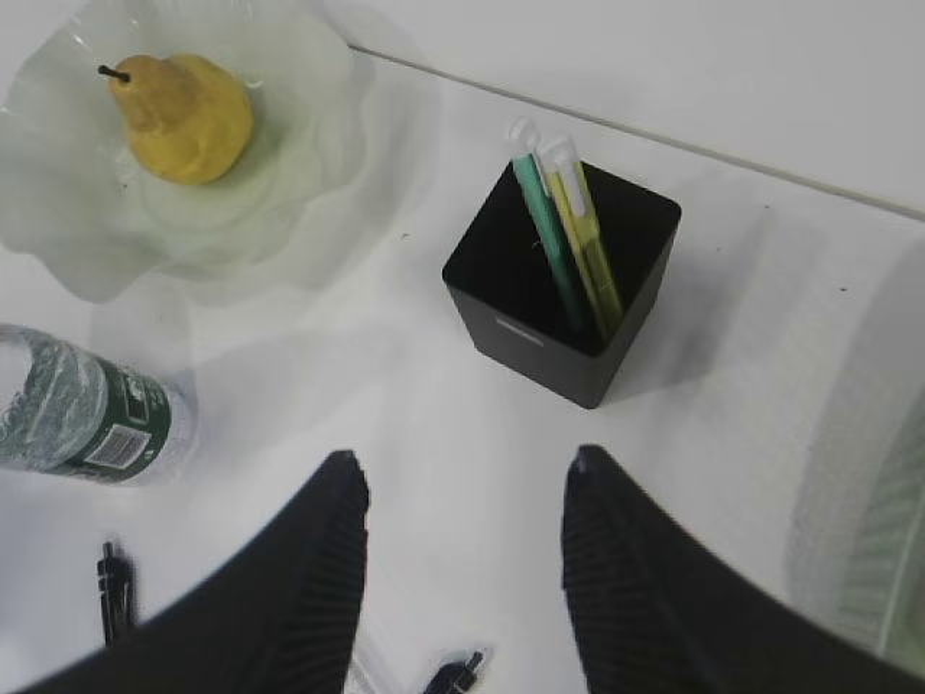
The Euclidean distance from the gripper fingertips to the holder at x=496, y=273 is 213 millimeters.
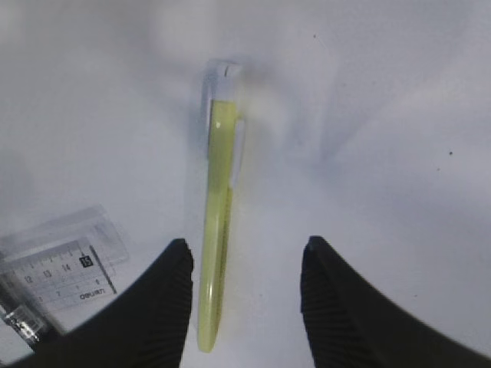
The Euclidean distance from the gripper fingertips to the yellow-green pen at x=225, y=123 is 45 millimeters.
